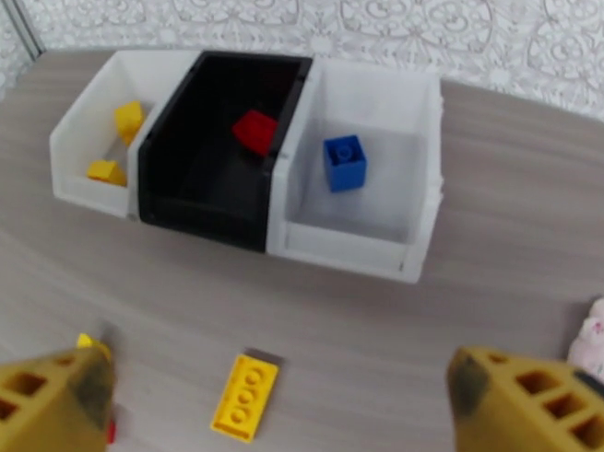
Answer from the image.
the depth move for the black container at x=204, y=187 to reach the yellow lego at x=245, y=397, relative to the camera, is closer
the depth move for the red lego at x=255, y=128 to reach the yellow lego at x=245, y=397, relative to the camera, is closer
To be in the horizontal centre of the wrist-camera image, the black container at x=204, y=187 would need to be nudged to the right.
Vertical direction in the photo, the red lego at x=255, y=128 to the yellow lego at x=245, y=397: down.
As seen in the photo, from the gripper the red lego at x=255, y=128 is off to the left.
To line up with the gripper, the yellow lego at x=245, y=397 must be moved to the right in this image.
